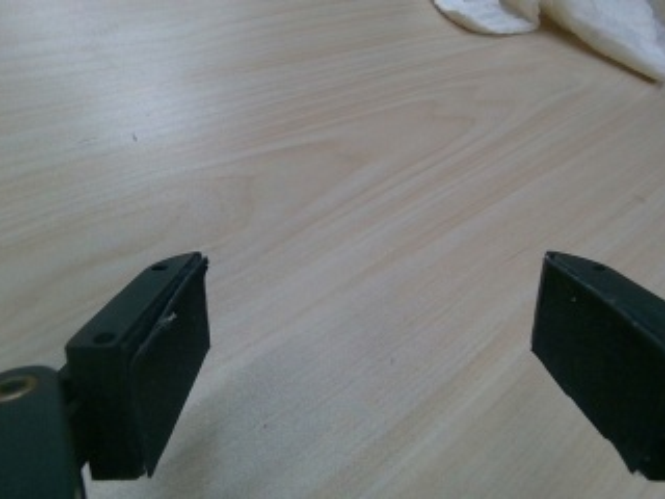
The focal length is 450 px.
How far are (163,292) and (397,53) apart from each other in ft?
0.817

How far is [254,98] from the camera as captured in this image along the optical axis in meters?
0.221

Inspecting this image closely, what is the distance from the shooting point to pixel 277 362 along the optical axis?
143 mm

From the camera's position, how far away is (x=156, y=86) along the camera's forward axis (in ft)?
0.694

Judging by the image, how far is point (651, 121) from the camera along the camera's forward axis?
11.51 inches

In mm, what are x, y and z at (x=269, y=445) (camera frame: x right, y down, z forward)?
(-18, 56, 128)

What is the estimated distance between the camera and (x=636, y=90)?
1.041 ft

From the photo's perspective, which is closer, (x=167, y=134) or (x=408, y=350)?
(x=408, y=350)

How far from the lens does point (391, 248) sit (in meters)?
0.180

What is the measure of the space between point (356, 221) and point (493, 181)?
8.0 cm

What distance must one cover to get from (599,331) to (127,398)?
77 mm

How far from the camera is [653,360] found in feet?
0.218

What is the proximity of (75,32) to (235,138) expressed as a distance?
0.360 feet

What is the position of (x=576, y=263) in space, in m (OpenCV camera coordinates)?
(0.049, 0.003, 0.090)

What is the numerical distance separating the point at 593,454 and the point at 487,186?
4.74 inches

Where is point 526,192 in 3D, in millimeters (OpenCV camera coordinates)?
(94, -28, 220)

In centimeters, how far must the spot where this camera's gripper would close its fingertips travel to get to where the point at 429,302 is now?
6.3

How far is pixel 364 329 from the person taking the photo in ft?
0.512

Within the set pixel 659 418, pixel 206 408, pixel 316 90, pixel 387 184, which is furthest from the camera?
pixel 316 90

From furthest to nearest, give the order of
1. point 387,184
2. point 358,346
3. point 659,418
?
point 387,184, point 358,346, point 659,418

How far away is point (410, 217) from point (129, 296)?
0.447 feet

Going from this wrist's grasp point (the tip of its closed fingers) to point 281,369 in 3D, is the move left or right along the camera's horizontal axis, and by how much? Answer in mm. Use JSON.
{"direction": "left", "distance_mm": 24}

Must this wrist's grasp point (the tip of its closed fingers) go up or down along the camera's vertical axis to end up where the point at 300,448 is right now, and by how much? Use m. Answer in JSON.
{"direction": "down", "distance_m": 0.049}

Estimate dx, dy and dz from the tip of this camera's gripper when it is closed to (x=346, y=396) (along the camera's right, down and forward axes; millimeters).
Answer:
(-4, 38, 27)

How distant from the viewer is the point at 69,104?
19.3cm

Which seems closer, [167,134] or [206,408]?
[206,408]

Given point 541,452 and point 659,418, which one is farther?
point 541,452
